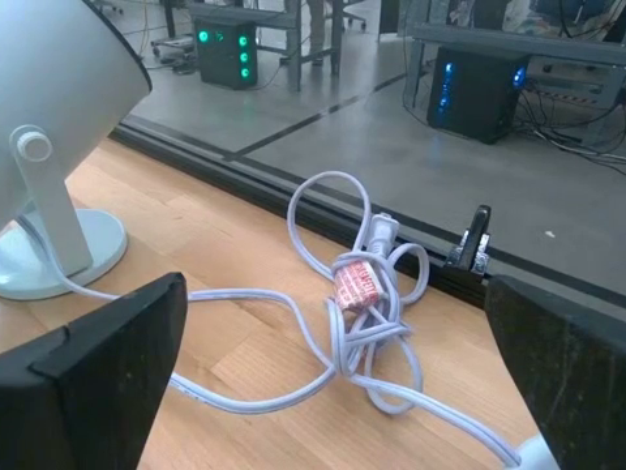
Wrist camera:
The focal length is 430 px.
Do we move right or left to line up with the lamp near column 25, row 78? The lamp near column 25, row 78? left.
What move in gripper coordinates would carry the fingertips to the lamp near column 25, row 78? You'd move 165 mm to the left, 56 mm up and 158 mm forward.
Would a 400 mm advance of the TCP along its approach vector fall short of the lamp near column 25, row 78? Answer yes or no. No
